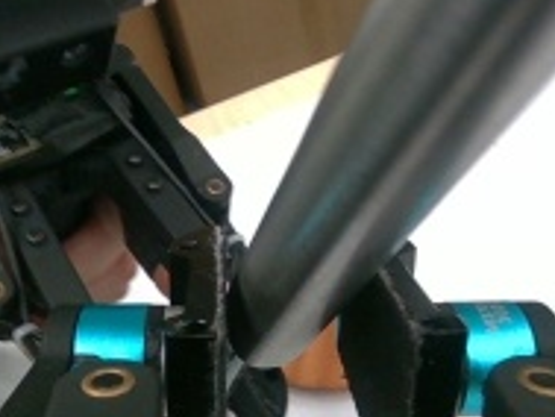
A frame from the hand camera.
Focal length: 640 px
**Question:** If I'm looking through this camera, how far away is the handle seen at (462, 66) (cm)? Tell me briefly.
**Answer:** Around 5.8 cm.

**Question:** If I'm looking through this camera, how far away is the spot at (162, 83) (cm)? Tell me briefly.
**Answer:** Around 183.2 cm.

**Question:** If I'm looking through this camera, how far away is the spot at (300, 60) (cm)? Tell me briefly.
**Answer:** Around 197.0 cm.

**Question:** If I'm looking through this camera, how far away is the spot at (115, 262) (cm)? Tell me briefly.
**Answer:** Around 24.4 cm.

**Question:** If I'm looking through this camera, how far away is the spot at (145, 180) (cm)? Tell me briefly.
**Answer:** Around 18.2 cm.

